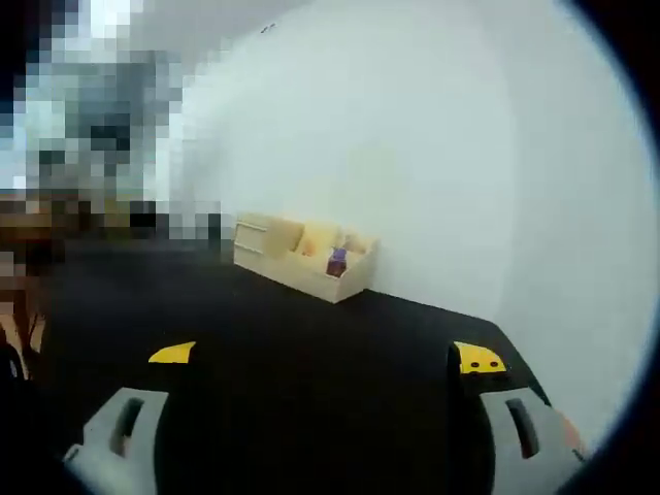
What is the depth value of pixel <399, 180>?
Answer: Somewhere near 568 mm.
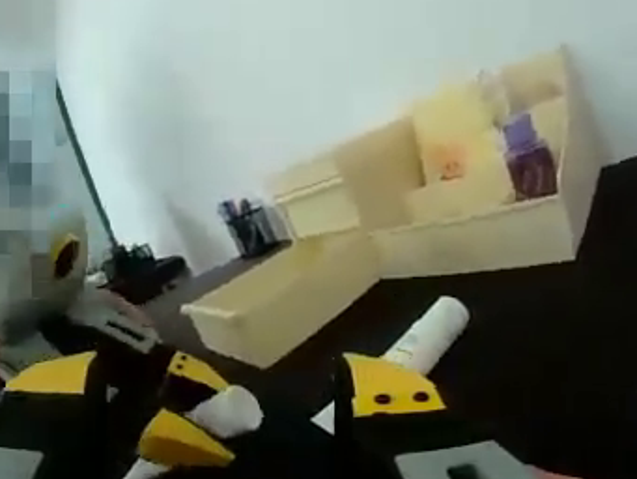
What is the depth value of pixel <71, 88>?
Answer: Somewhere near 1925 mm.
